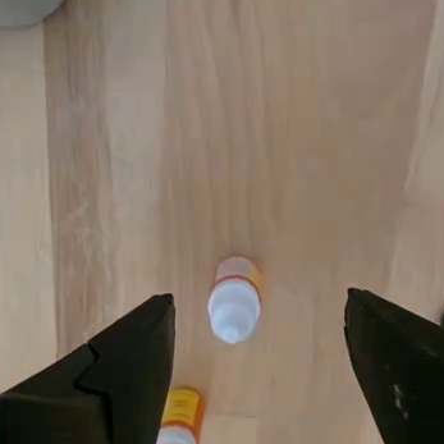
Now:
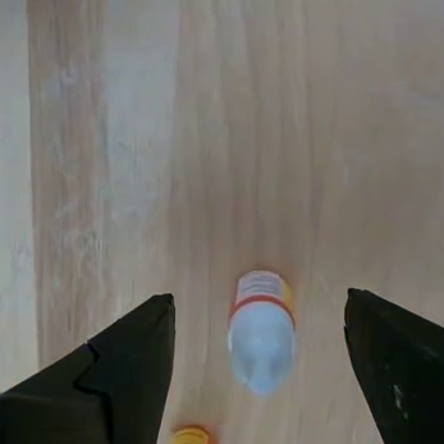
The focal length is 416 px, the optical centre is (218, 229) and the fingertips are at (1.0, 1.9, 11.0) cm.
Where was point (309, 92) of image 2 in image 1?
[267, 115]
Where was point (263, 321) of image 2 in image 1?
[235, 294]
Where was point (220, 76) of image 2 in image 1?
[198, 104]
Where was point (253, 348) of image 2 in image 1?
[228, 313]
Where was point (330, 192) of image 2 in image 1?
[287, 193]
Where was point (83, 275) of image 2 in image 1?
[93, 266]
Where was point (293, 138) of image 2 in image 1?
[257, 151]
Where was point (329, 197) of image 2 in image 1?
[286, 197]
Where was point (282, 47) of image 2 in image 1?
[245, 81]
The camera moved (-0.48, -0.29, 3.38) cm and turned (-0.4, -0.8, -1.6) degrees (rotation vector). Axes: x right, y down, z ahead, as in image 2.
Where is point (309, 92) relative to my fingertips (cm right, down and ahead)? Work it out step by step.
Match in image 1: (267, 115)
Lens distortion: small
With the camera's turn undone = (267, 115) rotated by (0.4, 0.8, 1.6) degrees = (276, 113)
Shift in x = 276 - 309 = -33 px
Pixels from centre = 276 - 218 = 58 px
Depth = (focal length * move right - pixels from centre * move ahead) / shift = (416 * (-0.48) - 58 * 3.38) / (-33) = (-199.68 - 196.04) / (-33) = -395.72 / (-33) = 12.0 cm
Right of the camera = (x - centre x) * depth / focal length = (309 - 218) * 12.0 / 416 = 2.6 cm
Down from the camera = (y - centre y) * depth / focal length = (92 - 229) * 12.0 / 416 = -4.0 cm
From the fingertips = (right, down, depth) - fingertips = (2.6, -4.0, 12.0) - (1.0, 1.9, 11.0) = (1.6, -5.9, 1.0) cm
Between the fingers? no
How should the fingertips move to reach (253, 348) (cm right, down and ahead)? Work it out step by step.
Match in image 1: (228, 313)
Lens distortion: small
With the camera's turn undone = (228, 313) rotated by (0.4, 0.8, 1.6) degrees = (231, 310)
Shift in y = 310 - 348 = -38 px
Pixels from centre = 310 - 229 = 81 px
Depth = (focal length * move down - pixels from centre * move ahead) / shift = (416 * (-0.29) - 81 * 3.38) / (-38) = (-120.64 - 273.78) / (-38) = -394.42 / (-38) = 10.4 cm
Right of the camera = (x - centre x) * depth / focal length = (253 - 218) * 10.4 / 416 = 0.9 cm
Down from the camera = (y - centre y) * depth / focal length = (348 - 229) * 10.4 / 416 = 3.0 cm
From the fingertips = (right, down, depth) - fingertips = (0.9, 3.0, 10.4) - (1.0, 1.9, 11.0) = (-0.1, 1.1, -0.6) cm
Between the fingers? yes
